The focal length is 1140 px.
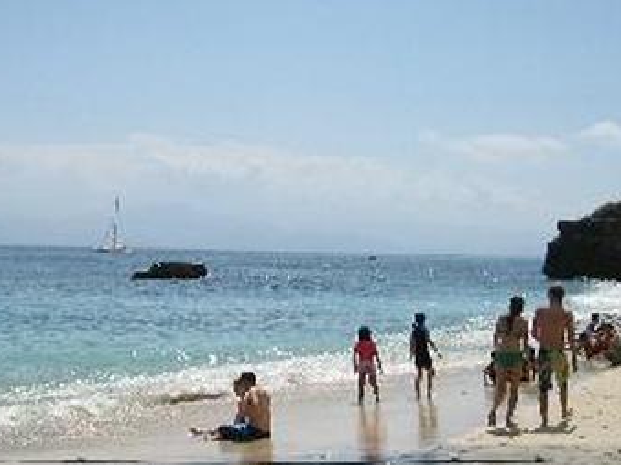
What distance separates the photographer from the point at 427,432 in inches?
682

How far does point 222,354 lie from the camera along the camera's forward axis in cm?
3769

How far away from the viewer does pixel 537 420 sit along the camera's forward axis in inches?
696

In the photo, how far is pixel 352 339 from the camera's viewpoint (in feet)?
153

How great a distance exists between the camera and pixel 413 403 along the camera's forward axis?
22210mm

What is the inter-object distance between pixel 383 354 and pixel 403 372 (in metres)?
7.21

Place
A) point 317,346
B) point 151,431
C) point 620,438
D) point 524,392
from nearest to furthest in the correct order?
point 620,438 → point 151,431 → point 524,392 → point 317,346

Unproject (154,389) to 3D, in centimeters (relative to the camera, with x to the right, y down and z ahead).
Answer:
(-357, 359, 2594)

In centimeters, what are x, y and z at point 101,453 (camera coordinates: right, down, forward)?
(-289, 305, 1557)

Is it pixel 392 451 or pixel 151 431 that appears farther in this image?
pixel 151 431

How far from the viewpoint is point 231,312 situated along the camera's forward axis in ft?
220

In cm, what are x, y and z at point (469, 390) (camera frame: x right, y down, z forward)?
(344, 343, 2464)

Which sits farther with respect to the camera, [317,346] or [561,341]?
[317,346]

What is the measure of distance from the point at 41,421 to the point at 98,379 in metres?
8.68

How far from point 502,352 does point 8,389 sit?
13169mm

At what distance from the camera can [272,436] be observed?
56.6 ft

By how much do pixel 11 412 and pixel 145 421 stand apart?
2.79m

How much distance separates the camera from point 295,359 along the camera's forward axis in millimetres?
35768

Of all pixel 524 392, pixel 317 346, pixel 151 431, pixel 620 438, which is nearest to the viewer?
pixel 620 438

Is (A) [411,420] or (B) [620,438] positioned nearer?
(B) [620,438]

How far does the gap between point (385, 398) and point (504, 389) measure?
6.62 metres

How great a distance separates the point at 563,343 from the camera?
1665 centimetres

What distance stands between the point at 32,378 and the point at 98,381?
1.66 meters
